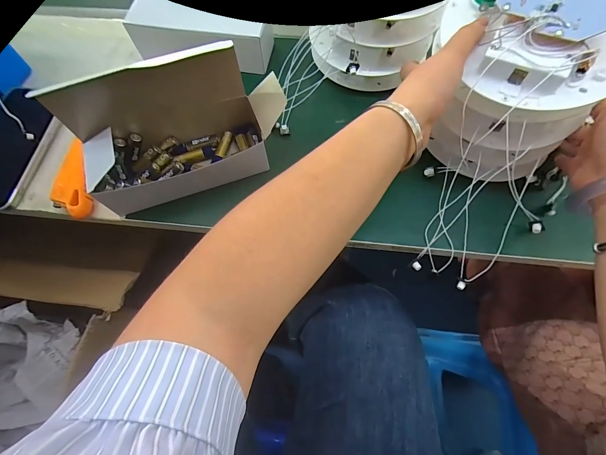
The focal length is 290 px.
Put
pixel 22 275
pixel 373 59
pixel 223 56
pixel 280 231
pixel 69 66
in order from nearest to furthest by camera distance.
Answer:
pixel 280 231
pixel 223 56
pixel 373 59
pixel 69 66
pixel 22 275

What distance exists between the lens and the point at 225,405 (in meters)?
0.135

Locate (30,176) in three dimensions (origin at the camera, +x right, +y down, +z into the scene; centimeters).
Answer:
(-29.1, -5.5, 31.3)

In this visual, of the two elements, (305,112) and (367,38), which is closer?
(367,38)

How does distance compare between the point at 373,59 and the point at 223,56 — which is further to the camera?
the point at 373,59

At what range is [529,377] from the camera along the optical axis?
1.409ft

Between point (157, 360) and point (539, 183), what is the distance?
38.4 centimetres

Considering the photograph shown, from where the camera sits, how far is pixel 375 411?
324mm

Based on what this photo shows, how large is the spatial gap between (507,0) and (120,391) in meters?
0.342

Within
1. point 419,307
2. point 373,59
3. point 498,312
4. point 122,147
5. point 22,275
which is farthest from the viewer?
point 419,307

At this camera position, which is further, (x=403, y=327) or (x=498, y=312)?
(x=498, y=312)

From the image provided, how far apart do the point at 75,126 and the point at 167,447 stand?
0.970 feet

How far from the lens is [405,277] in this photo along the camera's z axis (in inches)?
39.83

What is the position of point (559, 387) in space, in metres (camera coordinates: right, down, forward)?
(0.355, 0.221, 0.405)

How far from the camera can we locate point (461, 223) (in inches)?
11.82

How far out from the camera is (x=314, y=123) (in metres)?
0.377

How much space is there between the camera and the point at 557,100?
224mm

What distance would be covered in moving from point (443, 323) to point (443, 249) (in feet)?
2.635

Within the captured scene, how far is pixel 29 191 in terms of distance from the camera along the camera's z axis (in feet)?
1.052

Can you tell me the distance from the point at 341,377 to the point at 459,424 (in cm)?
88.5

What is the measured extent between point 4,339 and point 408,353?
2.193ft

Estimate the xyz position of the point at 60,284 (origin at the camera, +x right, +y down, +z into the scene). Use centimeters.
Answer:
(-44.5, 10.5, 53.9)

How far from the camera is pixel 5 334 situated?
0.503 metres
